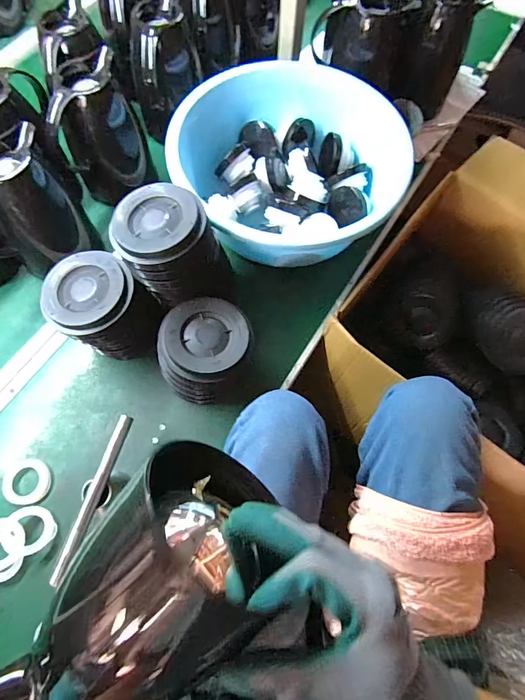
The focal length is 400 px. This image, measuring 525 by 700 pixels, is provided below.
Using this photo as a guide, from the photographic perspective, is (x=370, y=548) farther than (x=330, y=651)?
Yes

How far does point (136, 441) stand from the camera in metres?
0.570

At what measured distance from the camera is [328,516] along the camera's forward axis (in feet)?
2.334

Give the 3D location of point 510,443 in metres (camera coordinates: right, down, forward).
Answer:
(0.447, 0.169, 0.722)

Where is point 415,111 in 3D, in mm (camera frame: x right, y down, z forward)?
(290, -450, 756)

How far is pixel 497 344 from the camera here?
693 mm

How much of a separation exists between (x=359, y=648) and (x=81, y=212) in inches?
26.59

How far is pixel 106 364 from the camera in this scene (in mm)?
615

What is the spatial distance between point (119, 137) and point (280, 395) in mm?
494

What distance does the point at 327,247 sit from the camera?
62.5cm

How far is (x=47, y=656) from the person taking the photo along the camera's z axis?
0.264 meters

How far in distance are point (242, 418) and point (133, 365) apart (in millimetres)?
212

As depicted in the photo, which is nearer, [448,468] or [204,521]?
[204,521]

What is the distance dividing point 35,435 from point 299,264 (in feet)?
1.523

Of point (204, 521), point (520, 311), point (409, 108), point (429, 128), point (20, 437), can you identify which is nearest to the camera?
point (204, 521)

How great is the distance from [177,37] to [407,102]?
1.393 ft

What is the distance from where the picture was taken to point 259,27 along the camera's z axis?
2.784ft

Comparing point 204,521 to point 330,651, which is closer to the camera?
point 330,651

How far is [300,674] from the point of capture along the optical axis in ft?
0.762

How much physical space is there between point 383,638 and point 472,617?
267mm

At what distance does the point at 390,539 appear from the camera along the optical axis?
1.446 ft

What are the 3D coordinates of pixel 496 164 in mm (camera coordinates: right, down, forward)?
(471, -372, 805)

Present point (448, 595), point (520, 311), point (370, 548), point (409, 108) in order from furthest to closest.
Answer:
1. point (409, 108)
2. point (520, 311)
3. point (370, 548)
4. point (448, 595)
